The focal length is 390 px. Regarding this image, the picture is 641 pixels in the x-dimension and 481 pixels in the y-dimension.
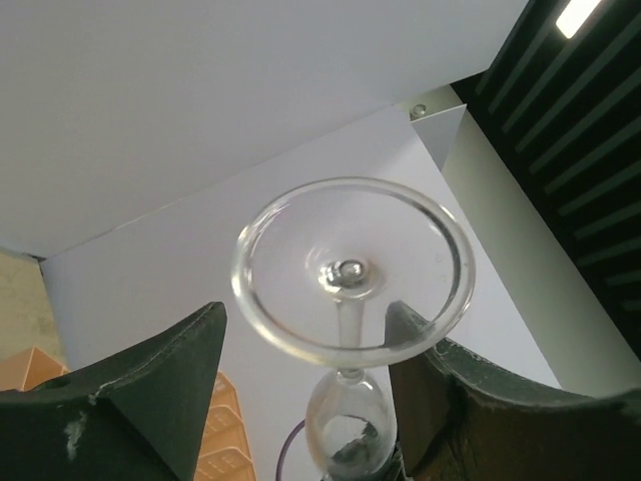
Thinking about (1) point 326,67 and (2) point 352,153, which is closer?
(1) point 326,67

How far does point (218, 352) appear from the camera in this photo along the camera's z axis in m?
0.136

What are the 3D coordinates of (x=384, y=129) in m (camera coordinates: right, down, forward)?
(0.144, -0.282, 0.960)

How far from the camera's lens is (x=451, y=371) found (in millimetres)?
81

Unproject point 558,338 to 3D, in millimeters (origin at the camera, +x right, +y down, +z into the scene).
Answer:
(1252, 506, 2074)

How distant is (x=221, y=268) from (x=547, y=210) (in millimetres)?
2045

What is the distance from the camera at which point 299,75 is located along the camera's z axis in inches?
29.36

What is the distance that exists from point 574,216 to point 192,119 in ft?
6.889

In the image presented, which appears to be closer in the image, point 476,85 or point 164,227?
point 164,227

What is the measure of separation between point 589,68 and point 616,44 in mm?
137

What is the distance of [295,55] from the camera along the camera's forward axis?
2.272ft

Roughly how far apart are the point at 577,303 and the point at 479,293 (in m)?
1.649

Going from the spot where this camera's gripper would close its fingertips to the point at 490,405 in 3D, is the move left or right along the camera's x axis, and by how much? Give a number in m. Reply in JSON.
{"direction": "right", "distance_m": 0.032}

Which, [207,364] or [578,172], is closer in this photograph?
[207,364]

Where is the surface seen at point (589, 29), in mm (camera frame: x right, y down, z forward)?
(1089, -885, 1590)

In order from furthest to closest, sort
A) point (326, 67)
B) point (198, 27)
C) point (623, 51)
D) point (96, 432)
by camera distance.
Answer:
point (623, 51), point (326, 67), point (198, 27), point (96, 432)

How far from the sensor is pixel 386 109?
38.40 inches

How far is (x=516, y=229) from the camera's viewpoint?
2.250m

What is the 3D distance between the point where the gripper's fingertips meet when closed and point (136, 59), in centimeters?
56.9

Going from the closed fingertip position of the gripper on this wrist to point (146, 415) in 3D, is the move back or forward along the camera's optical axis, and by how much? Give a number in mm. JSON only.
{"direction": "back", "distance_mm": 67}

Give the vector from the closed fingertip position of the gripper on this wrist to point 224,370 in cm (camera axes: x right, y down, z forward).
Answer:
(-20.1, 23.8, 66.0)

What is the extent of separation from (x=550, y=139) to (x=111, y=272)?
6.855ft

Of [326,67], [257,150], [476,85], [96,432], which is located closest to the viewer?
[96,432]

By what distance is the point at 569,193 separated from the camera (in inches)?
80.51

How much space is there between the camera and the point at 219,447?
71.6cm

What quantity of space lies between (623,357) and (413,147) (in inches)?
76.77

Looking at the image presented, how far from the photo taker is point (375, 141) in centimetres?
95.3
